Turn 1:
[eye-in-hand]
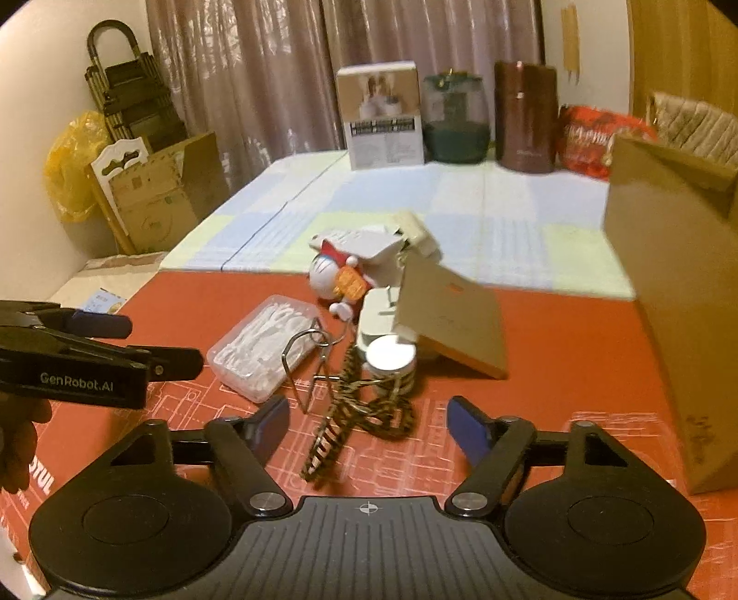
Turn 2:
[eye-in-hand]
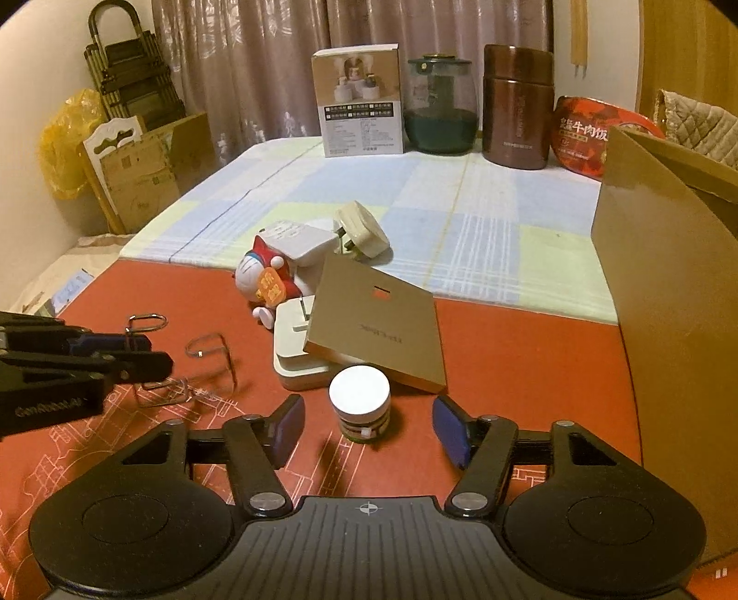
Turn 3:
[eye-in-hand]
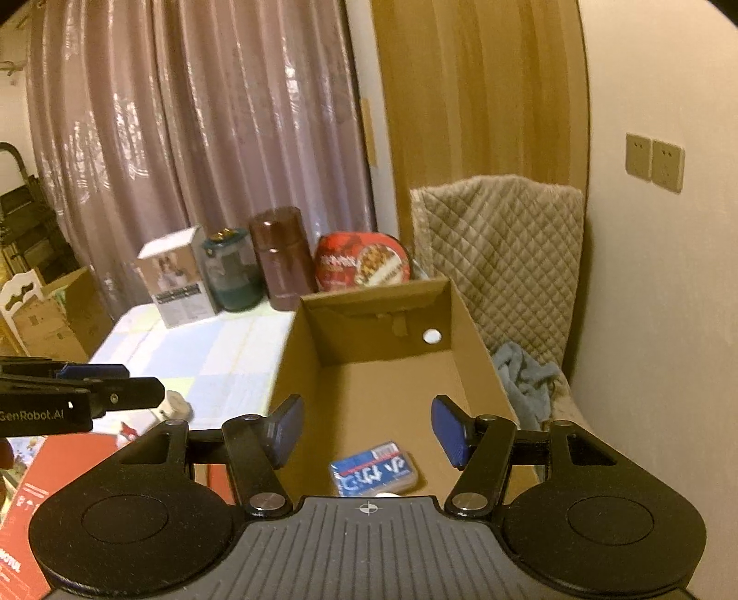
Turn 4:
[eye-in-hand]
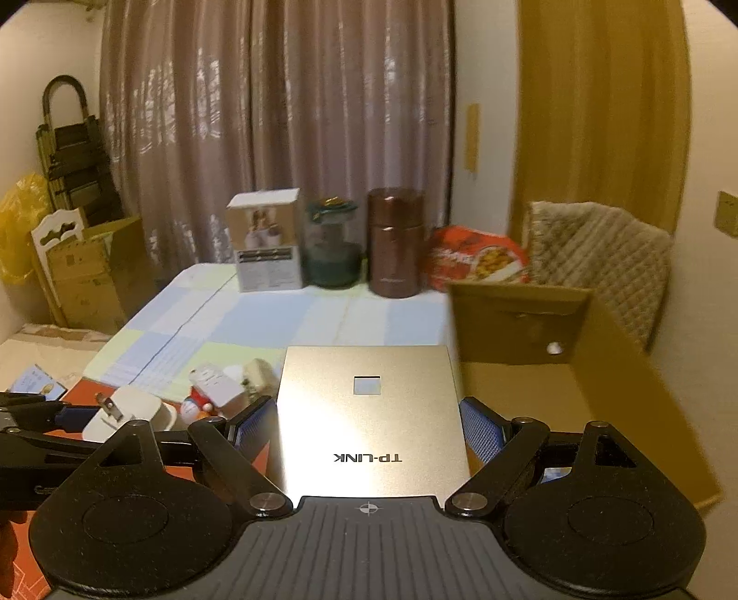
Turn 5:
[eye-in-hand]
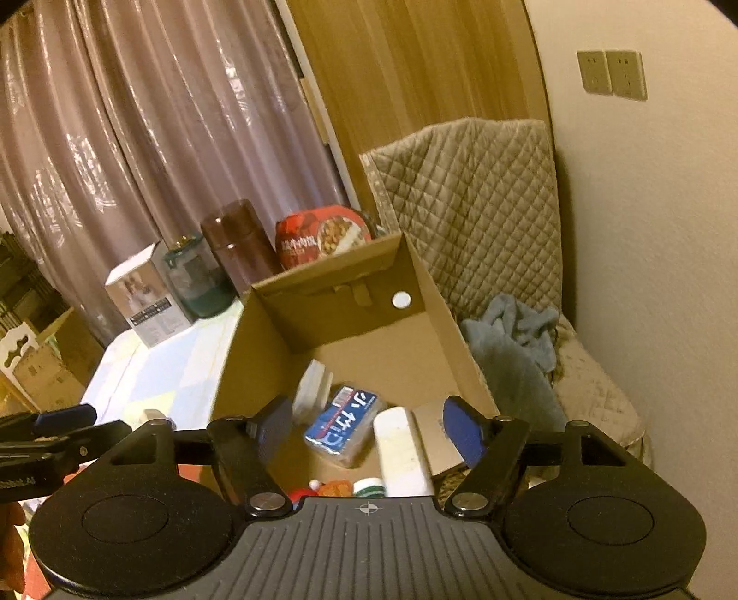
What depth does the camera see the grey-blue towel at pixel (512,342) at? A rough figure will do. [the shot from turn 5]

63 cm

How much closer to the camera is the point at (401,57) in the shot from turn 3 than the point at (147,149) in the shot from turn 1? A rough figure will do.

65 cm

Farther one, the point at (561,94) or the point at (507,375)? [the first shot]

the point at (561,94)

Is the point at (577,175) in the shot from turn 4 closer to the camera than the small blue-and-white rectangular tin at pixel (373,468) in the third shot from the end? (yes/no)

no

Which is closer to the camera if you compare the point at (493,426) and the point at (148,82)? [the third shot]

the point at (493,426)

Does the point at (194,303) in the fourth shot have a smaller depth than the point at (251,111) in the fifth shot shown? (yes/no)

yes

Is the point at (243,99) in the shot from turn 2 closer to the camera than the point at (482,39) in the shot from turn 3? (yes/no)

no

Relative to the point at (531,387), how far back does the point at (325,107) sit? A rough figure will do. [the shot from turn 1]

112 cm

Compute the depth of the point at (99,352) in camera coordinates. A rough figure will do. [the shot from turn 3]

66 cm

